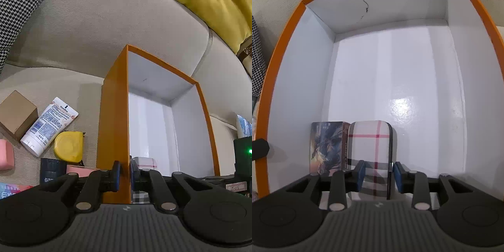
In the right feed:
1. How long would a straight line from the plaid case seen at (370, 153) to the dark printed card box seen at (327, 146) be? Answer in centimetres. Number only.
5
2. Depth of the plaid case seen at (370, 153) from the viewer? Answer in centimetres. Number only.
13
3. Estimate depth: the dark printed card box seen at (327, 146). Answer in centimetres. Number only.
16
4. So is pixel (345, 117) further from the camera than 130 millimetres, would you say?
Yes.
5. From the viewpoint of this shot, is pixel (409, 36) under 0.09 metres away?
No.
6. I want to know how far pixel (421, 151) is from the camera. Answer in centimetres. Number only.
15
